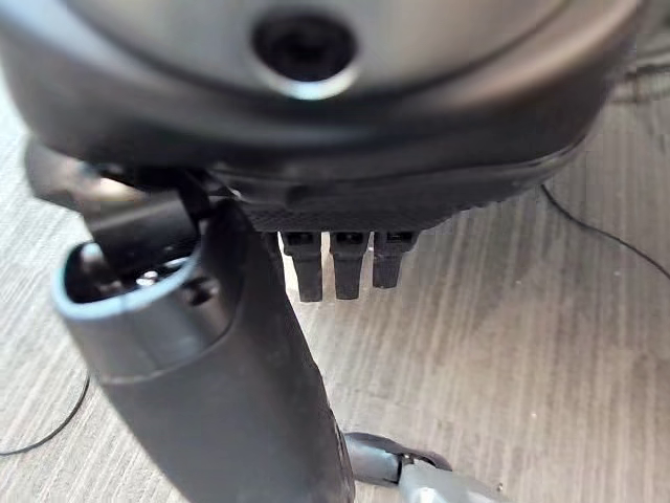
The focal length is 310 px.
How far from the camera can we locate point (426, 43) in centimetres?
4.6

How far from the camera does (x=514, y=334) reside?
57.6cm

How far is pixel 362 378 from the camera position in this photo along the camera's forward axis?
20.90 inches

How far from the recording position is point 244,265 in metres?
0.06

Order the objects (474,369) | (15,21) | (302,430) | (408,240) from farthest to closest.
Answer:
(474,369) → (408,240) → (302,430) → (15,21)

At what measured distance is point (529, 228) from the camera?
0.66 m

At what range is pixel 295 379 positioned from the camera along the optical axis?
0.07m

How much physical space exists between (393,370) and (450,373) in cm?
10.1

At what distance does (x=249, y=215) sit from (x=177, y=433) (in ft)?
0.15

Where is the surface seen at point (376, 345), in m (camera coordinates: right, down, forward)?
(0.074, 0.145, 0.553)

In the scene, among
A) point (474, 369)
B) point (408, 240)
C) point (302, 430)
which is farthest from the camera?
point (474, 369)

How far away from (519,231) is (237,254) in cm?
71.9

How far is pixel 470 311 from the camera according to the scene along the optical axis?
58.6 cm

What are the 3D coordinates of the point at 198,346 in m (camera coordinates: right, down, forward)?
(-0.022, 0.014, 0.052)

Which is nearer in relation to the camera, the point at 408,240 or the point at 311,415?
the point at 311,415

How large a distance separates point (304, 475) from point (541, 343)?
62.5cm

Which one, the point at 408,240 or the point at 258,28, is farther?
the point at 408,240

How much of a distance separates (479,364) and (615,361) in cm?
25.4

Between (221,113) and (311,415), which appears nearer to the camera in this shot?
(221,113)

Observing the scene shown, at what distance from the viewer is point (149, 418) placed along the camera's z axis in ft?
0.19

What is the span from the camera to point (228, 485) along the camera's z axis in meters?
0.07

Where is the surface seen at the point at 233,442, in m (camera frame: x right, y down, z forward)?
(-0.021, 0.038, 0.066)

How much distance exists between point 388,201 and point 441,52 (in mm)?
26
